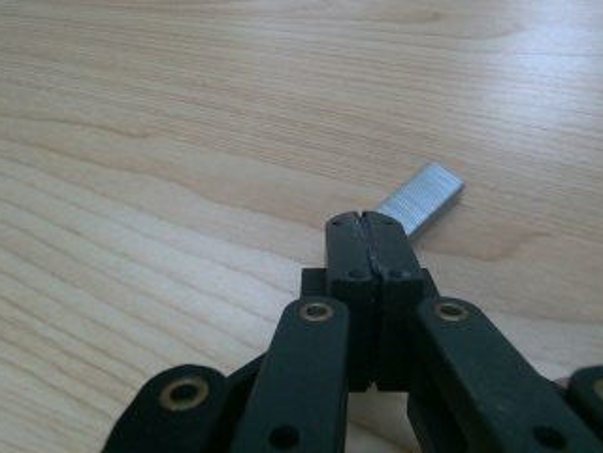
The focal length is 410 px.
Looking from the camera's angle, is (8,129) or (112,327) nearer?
(112,327)

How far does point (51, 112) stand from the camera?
0.558ft

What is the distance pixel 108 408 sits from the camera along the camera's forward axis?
0.343 ft

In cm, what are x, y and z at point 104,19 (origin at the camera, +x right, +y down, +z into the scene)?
(-9.4, -9.9, 20.2)

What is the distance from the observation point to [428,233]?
0.382 ft

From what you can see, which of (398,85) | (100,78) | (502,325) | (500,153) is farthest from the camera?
(100,78)

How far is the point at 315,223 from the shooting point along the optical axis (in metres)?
0.124

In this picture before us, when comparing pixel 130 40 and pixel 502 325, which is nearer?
pixel 502 325

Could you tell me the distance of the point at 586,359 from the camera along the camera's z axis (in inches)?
3.64

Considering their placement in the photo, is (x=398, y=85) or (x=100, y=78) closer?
(x=398, y=85)

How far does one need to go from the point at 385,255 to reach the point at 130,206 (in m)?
0.093

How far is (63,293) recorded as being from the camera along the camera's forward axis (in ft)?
0.408

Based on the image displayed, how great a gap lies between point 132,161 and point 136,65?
56 mm

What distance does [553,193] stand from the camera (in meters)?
0.117

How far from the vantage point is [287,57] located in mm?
167

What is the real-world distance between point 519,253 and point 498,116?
53 mm

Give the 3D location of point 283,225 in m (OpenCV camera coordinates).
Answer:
(-0.005, 0.000, 0.125)

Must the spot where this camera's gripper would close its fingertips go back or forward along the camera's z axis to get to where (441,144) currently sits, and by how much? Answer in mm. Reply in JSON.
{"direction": "forward", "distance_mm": 21}

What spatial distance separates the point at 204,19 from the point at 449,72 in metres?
0.114

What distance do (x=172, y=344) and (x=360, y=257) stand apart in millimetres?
60

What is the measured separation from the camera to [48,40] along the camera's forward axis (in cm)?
19.9

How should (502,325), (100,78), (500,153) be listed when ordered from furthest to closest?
1. (100,78)
2. (500,153)
3. (502,325)

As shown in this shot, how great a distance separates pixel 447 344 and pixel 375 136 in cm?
9.1

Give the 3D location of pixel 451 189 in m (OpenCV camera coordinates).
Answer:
(0.043, -0.011, 0.115)

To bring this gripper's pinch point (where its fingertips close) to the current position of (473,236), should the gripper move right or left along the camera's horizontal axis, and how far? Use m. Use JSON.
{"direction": "right", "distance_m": 0.033}

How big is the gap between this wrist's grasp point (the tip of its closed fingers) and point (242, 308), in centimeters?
3.6

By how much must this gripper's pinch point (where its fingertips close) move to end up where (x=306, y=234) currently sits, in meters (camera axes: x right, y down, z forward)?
(-0.014, -0.004, 0.010)
